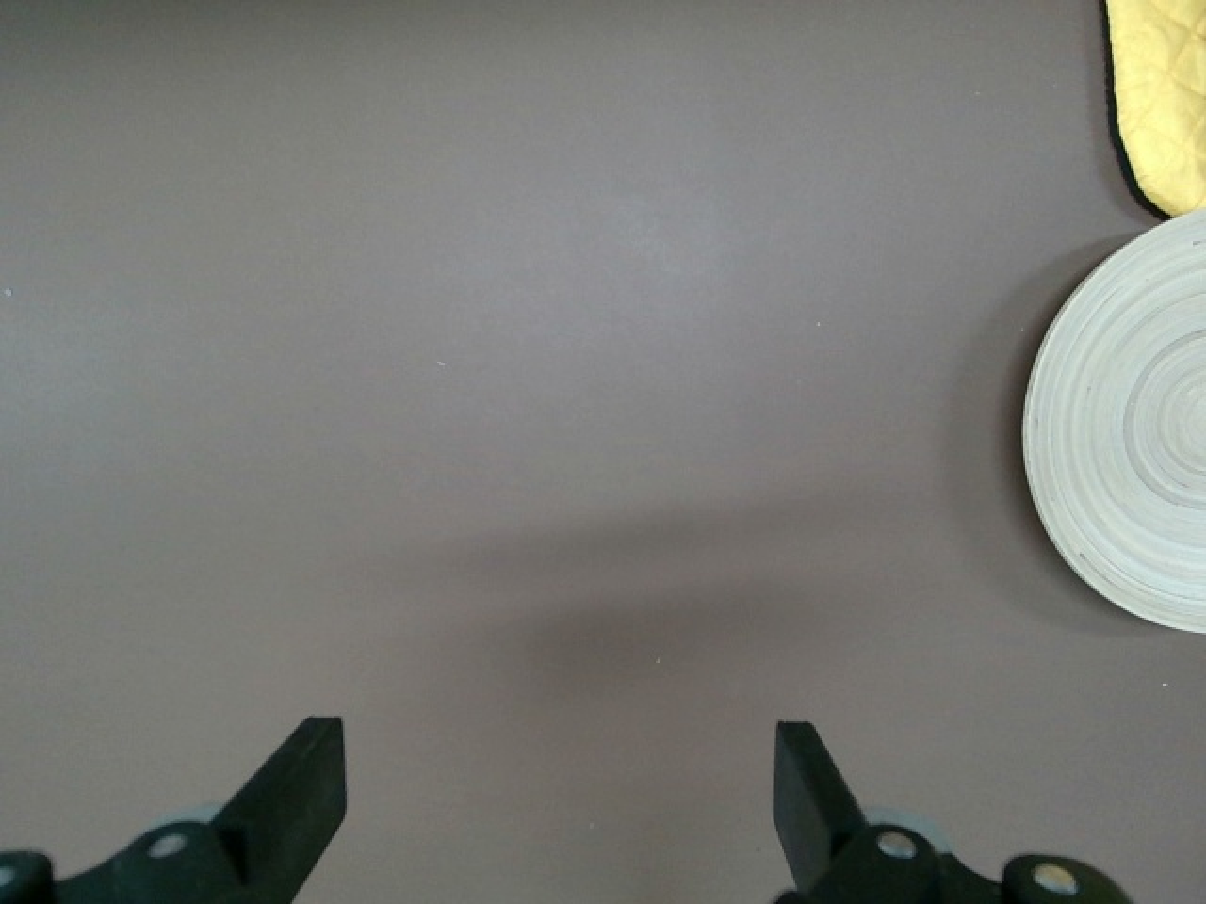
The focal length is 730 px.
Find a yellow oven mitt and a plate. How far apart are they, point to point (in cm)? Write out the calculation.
Yellow oven mitt: pixel (1157, 36), depth ~ 48.4 cm
Plate: pixel (1116, 396), depth ~ 51.6 cm
Difference across the image ~ 23.6 cm
Depth difference = 51.6 - 48.4 = 3.2 cm
Distance = sqrt(difference across the image**2 + depth difference**2) = sqrt(23.6**2 + 3.2**2) = 23.8 cm
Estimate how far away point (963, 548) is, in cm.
54.4
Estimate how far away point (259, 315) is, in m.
0.54
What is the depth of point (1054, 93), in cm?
50.1
